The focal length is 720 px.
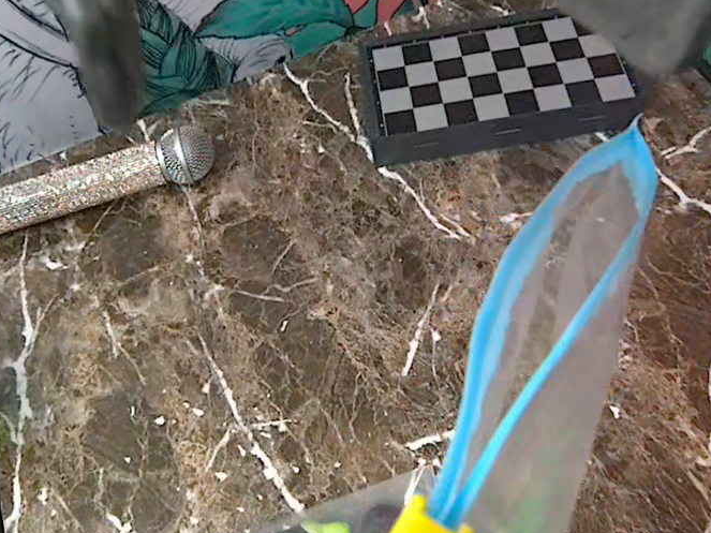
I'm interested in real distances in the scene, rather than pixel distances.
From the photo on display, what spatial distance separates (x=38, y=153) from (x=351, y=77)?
0.35m

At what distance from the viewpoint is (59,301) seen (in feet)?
2.06

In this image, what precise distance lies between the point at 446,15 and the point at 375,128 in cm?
20.0

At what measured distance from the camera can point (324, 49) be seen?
771 mm

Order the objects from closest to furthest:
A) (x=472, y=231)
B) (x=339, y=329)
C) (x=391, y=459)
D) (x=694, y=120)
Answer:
(x=391, y=459) → (x=339, y=329) → (x=472, y=231) → (x=694, y=120)

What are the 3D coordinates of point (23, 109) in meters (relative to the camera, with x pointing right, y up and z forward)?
(-0.348, 0.152, 0.740)

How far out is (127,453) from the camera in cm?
54.8

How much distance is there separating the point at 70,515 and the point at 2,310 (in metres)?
0.20

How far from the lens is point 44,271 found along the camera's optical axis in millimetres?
647

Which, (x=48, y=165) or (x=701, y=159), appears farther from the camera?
(x=48, y=165)

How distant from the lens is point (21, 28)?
679mm

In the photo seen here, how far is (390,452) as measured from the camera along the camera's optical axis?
1.748 feet

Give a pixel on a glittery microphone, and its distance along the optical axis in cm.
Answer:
(87, 178), 66.2 cm

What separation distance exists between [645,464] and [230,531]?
0.30 m

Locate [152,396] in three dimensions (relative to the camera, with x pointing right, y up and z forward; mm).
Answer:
(-164, -98, 572)

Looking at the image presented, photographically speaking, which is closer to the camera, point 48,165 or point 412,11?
point 48,165

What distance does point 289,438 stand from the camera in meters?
0.55

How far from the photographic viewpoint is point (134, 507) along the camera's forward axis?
0.53m
